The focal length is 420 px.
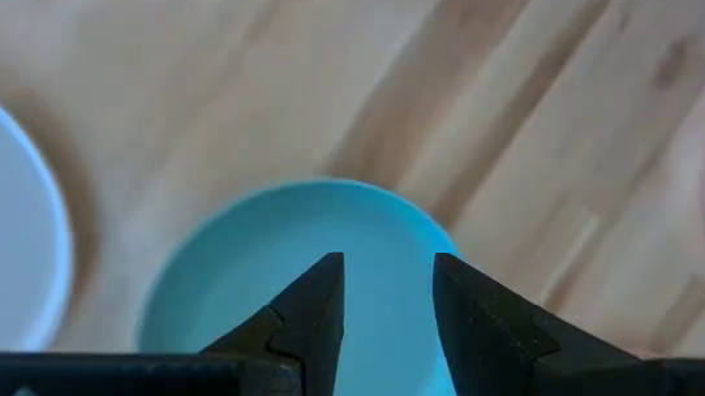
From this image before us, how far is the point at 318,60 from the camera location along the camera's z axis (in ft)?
0.74

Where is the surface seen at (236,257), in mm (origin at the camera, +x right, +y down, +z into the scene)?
(-62, 32, 227)

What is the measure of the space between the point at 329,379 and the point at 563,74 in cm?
25.2

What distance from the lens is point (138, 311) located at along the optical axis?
0.22 meters

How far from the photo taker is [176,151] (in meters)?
0.22

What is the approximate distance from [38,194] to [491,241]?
25.0 centimetres

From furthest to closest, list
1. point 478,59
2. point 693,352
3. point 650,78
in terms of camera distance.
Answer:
point 693,352 > point 650,78 > point 478,59

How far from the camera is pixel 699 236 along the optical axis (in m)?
0.30

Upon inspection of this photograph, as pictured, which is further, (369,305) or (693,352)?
(693,352)

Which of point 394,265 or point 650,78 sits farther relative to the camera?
point 650,78

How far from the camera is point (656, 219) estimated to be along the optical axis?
0.29 metres

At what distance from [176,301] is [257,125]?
0.332ft

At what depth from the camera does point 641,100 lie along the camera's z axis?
10.88 inches

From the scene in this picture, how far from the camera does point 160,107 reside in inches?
8.37

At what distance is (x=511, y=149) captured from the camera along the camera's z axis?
259 mm

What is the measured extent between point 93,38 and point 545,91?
251 millimetres

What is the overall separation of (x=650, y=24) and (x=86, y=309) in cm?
37.7

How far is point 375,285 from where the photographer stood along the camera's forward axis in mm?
248

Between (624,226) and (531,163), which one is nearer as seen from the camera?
(531,163)

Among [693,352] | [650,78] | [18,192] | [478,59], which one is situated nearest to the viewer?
[18,192]

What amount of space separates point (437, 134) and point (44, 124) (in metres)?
0.20

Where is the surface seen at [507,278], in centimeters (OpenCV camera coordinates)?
(10.0, 5.2, 27.1)

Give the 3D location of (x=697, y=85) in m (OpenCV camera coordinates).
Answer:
(0.237, -0.077, 0.285)
